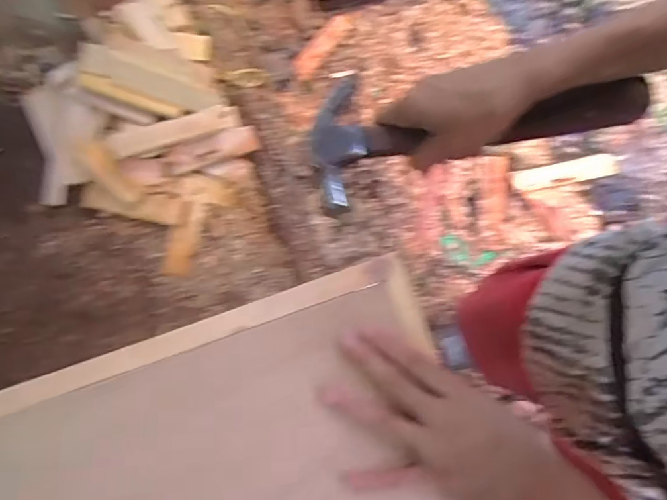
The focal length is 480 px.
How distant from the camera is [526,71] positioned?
365 millimetres

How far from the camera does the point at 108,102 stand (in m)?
1.309

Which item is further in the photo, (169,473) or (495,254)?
(495,254)

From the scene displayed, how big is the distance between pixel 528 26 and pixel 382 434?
1.606 metres

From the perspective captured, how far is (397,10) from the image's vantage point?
62.99 inches

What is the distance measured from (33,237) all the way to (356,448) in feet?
4.310

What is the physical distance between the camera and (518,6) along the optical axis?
1613 mm

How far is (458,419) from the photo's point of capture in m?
0.362

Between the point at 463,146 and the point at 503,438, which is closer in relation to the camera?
the point at 503,438

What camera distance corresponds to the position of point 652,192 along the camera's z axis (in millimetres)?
1454

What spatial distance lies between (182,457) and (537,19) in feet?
5.563

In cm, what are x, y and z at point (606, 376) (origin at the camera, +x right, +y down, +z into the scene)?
(24.9, 11.6, 44.5)

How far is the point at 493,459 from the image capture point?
34.6 centimetres

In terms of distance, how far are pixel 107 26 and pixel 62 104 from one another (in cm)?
24.9

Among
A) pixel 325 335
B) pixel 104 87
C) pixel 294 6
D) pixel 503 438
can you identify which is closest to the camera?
pixel 503 438

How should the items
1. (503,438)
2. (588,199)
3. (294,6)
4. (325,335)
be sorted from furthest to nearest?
(294,6) > (588,199) > (325,335) > (503,438)

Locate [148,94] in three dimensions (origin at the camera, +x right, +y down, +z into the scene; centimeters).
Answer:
(-50.6, -42.4, 131.8)

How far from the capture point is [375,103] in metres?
1.524

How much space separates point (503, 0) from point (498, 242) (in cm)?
81.1

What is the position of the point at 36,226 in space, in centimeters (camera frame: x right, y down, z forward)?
(-84.6, -6.5, 134.5)

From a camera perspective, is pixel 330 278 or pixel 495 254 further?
pixel 495 254

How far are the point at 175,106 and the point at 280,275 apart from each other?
0.553m

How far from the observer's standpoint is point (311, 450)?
38.1 centimetres
